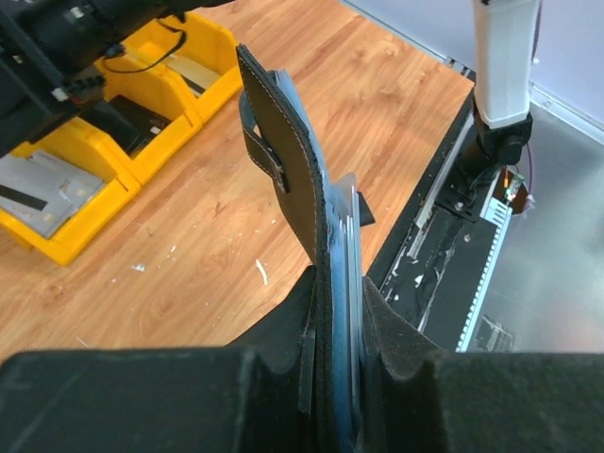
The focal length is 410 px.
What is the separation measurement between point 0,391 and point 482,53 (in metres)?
0.475

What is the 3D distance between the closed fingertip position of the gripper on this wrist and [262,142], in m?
0.059

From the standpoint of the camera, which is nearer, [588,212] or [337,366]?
[337,366]

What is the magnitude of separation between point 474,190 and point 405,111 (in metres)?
0.177

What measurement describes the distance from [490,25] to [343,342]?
0.394m

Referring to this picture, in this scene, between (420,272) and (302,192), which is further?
(420,272)

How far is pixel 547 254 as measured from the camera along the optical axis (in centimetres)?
58.6

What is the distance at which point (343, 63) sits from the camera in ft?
2.301

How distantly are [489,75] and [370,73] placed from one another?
30.6cm

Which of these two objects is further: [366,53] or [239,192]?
[366,53]

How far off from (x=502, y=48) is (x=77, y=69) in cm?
40.2

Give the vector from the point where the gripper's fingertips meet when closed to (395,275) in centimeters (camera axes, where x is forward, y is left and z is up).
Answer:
(37.9, -10.9, -4.4)

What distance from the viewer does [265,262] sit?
19.91 inches

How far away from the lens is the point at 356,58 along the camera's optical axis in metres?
0.715

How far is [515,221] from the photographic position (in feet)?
1.989

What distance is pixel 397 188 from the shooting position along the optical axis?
59.5 centimetres

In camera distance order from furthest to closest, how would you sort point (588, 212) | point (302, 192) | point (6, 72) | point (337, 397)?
1. point (588, 212)
2. point (6, 72)
3. point (302, 192)
4. point (337, 397)

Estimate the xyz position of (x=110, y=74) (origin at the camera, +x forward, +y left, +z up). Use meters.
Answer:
(0.551, 0.244, 0.196)

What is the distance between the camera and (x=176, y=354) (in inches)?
1.39

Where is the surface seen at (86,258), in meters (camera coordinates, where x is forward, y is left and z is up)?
(0.474, 0.236, -0.035)

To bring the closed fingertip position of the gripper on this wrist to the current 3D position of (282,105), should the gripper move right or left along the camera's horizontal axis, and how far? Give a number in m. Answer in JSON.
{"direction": "left", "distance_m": 0.021}

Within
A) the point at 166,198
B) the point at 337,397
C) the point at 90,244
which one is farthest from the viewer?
the point at 166,198

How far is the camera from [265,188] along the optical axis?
0.555 meters

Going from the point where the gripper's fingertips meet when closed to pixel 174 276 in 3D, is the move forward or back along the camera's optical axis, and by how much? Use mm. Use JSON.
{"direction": "forward", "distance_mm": 331}

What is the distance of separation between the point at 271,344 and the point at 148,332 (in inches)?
15.94

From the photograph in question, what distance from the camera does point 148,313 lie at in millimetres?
456

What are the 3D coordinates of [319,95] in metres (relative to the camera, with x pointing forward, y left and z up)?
(0.655, -0.029, 0.209)
